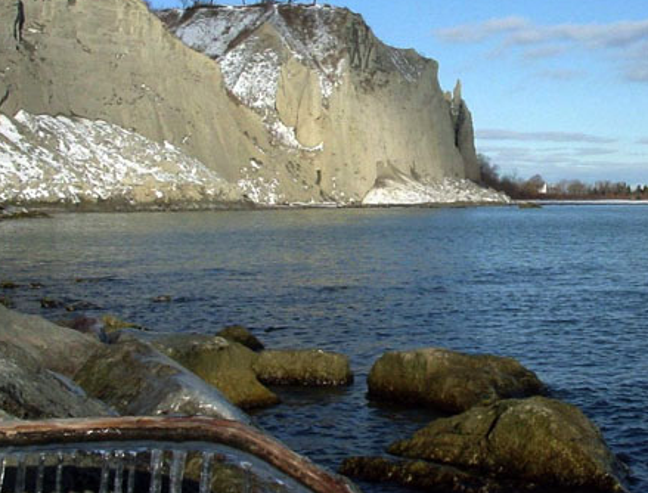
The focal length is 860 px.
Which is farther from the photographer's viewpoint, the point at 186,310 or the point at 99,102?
the point at 99,102

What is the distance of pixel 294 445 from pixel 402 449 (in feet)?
5.65

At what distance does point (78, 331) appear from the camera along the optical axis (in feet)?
48.7

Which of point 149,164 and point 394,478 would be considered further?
point 149,164

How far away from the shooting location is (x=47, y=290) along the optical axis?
91.8 feet

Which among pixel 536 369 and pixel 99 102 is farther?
pixel 99 102

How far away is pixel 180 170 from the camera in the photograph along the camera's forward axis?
3057 inches

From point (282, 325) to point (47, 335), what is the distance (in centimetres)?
1014

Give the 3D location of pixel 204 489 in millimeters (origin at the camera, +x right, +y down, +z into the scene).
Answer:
(-704, 1463, 5505)

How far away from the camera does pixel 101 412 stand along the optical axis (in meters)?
9.14

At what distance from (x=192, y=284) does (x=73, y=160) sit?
43.4 meters

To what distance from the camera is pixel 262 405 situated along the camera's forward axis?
1435 cm

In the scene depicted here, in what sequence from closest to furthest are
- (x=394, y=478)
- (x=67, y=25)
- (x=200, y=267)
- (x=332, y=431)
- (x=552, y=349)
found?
(x=394, y=478) < (x=332, y=431) < (x=552, y=349) < (x=200, y=267) < (x=67, y=25)

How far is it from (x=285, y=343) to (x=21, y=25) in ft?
196

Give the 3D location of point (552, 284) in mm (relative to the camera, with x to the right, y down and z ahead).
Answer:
(8548, 1439, 31665)

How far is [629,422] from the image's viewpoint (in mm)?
12814

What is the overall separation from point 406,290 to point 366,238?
930 inches

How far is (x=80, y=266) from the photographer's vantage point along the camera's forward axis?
34701 mm

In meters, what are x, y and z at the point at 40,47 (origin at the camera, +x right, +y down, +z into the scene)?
(-22.40, -15.96, 71.84)

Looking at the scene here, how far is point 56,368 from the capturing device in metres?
12.1

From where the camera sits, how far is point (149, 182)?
7428 cm

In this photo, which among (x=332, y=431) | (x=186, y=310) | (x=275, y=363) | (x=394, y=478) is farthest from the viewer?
(x=186, y=310)

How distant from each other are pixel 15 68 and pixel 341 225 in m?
27.8
